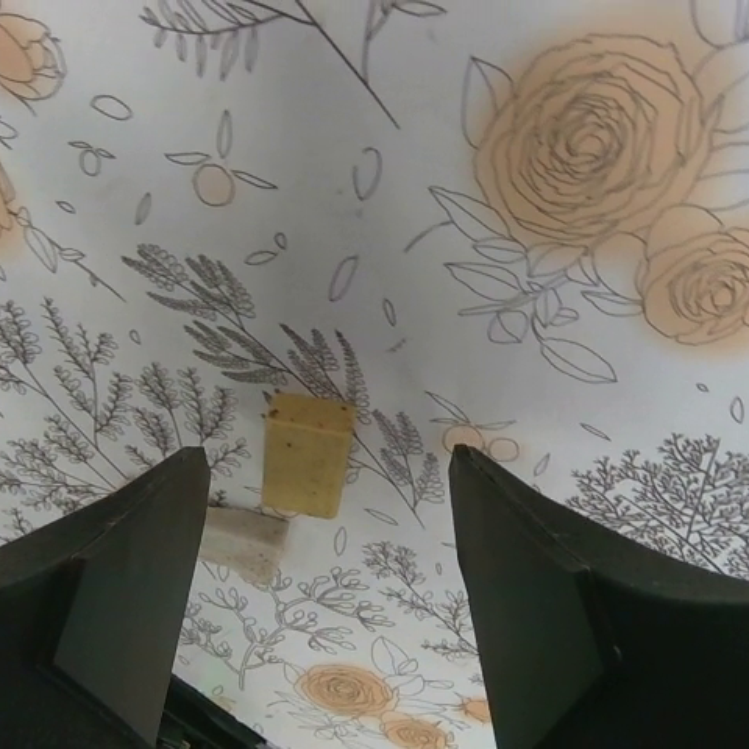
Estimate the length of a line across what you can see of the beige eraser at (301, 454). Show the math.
Actual size ≈ 2.1 cm
Edge pixels: (265, 448), (346, 462)
Size in the image = √((346 − 265)² + (462 − 448)²) = 82 px
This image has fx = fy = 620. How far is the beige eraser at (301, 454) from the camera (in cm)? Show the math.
Distance = focal length × actual size ÷ size in the image = 620 × 2.1 ÷ 82 = 15.9 cm
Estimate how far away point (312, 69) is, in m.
0.117
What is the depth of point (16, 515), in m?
0.216
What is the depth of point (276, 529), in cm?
19.0
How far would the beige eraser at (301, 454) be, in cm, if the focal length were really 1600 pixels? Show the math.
Distance = focal length × actual size ÷ size in the image = 1600 × 2.1 ÷ 82 = 41.0 cm
